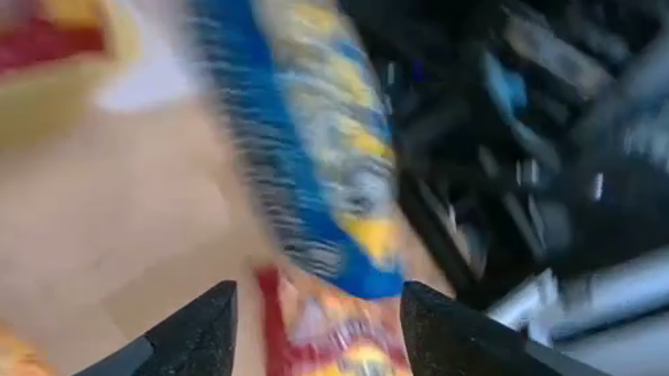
In the gripper frame, the vertical correction needed to align with the packet seen at (290, 23) is 7 centimetres up.
The remaining forward travel before the fingers are even with the packet seen at (290, 23) is 5 centimetres.
